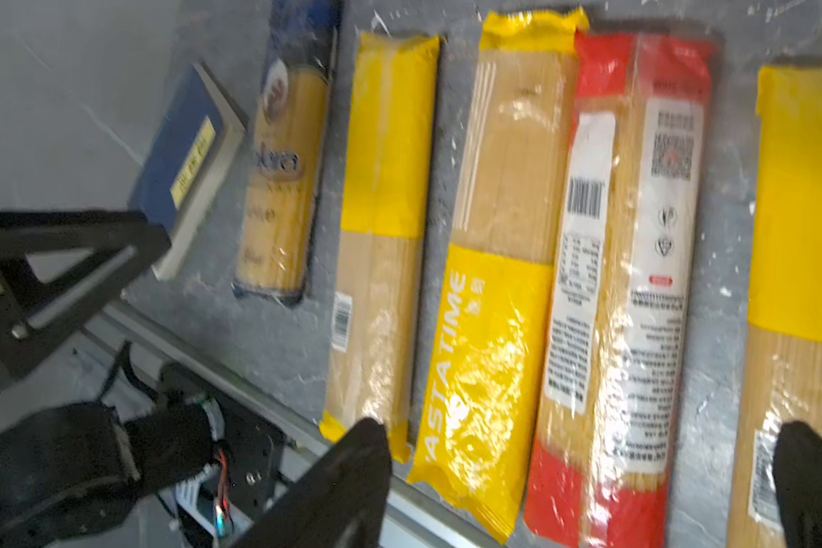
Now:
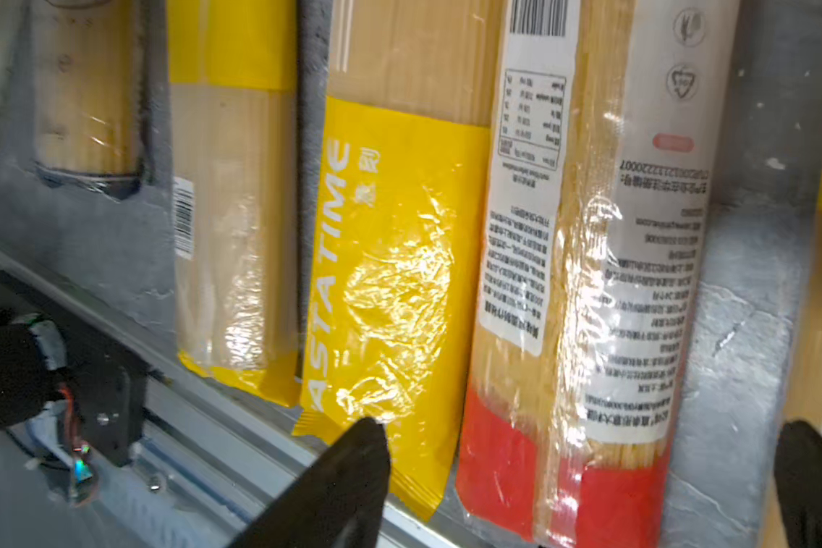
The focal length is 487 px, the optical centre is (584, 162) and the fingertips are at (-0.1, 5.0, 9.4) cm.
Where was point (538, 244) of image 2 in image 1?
[583, 340]
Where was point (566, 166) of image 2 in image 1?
[600, 293]
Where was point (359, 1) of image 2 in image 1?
[477, 188]
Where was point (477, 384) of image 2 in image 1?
[542, 437]
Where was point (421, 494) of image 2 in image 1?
[499, 524]
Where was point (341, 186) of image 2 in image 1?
[459, 302]
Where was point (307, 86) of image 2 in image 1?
[430, 233]
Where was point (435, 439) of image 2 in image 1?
[510, 480]
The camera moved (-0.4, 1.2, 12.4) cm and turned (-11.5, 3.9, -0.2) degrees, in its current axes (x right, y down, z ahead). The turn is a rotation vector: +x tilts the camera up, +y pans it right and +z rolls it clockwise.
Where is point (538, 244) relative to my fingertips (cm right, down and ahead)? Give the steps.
Match in image 1: (583, 340)
Lens distortion: small, but non-square pixels can throw off triangulation
Estimated depth ≈ 17.0 cm
Right of the camera ≈ -1.6 cm
Down from the camera ≈ 2.7 cm
From the fingertips = (right, down, depth) - fingertips = (-1.6, 2.7, 17.0) - (-0.1, 5.0, 9.4) = (-1.5, -2.3, 7.6) cm
Between the fingers? no
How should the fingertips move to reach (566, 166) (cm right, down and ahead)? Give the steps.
Match in image 1: (600, 293)
Lens distortion: small, but non-square pixels can throw off triangulation
Estimated depth ≈ 16.2 cm
Right of the camera = (x - centre x) × depth / focal length = (566 - 584) × 16.2 / 487 = -0.6 cm
Down from the camera = (y - centre y) × depth / focal length = (166 - 162) × 16.2 / 487 = 0.1 cm
From the fingertips = (right, down, depth) - fingertips = (-0.6, 0.1, 16.2) - (-0.1, 5.0, 9.4) = (-0.5, -4.9, 6.8) cm
Between the fingers? no
